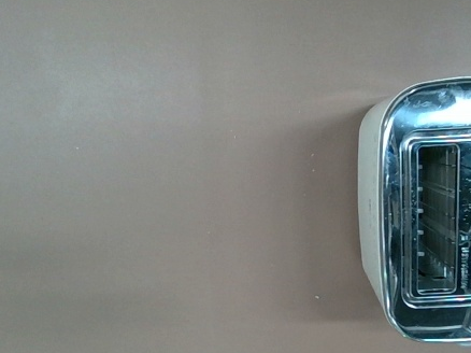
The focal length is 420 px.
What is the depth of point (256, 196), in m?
0.556
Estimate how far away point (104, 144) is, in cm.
54.4
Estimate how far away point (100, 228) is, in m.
0.564
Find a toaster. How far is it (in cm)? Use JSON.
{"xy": [454, 226], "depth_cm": 38.5}
